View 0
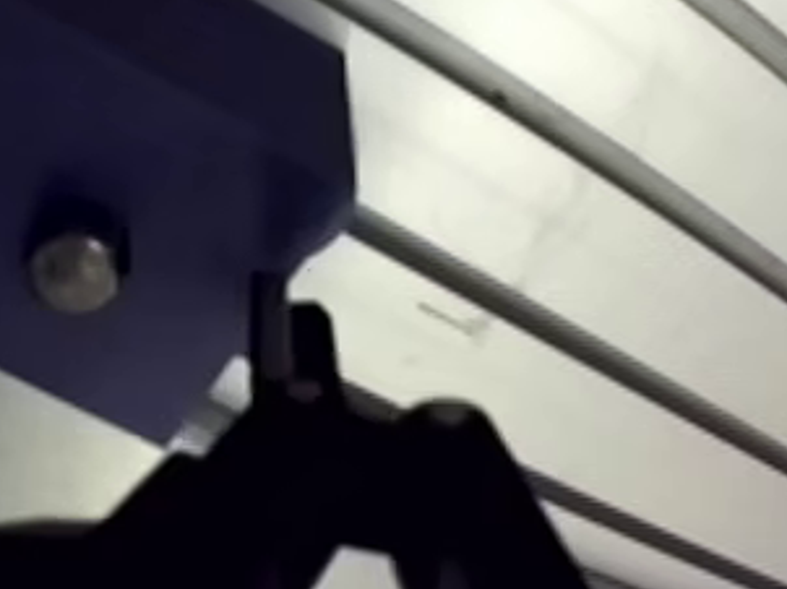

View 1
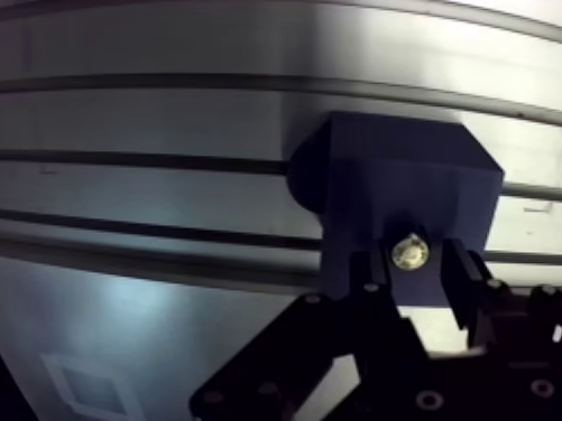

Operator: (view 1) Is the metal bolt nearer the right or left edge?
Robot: right
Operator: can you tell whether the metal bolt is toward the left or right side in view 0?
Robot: left
